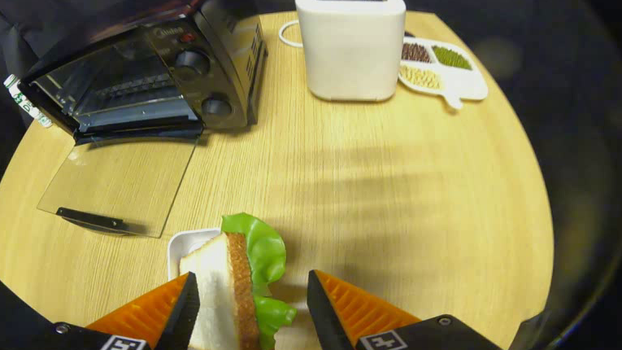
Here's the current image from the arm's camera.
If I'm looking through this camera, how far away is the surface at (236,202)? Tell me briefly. Estimated at 0.293 m.
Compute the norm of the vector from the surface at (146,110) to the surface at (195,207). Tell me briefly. Straight line: 0.190 m.
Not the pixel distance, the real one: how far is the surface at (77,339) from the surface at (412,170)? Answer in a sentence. They're about 0.329 m apart.
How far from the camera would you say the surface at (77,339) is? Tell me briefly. Approximately 0.046 m.
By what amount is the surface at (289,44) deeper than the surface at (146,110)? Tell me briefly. Roughly 0.090 m.
